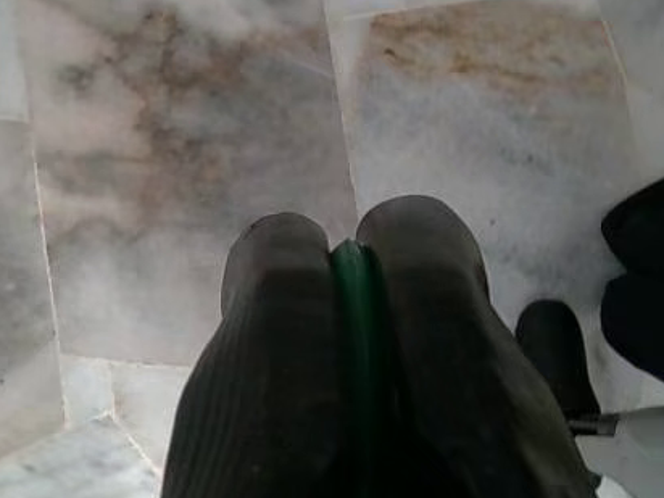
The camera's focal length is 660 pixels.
The spot at (487,192) has a depth from the camera of 691 mm.
Measured from the camera, the spot at (587,129) is 707 mm away.
Looking through the camera, the spot at (398,302) is about 72 mm away.
The spot at (60,171) sits 629 mm from the camera.
Along the camera's viewing axis, the spot at (547,348) is 666 mm out.
A straight line from the spot at (587,129) to the spot at (547,348) would be 238 mm long.
Seen from the camera, the spot at (453,100) lies at a depth of 685 mm.
The camera sees the spot at (166,76) at a depth of 641 mm.
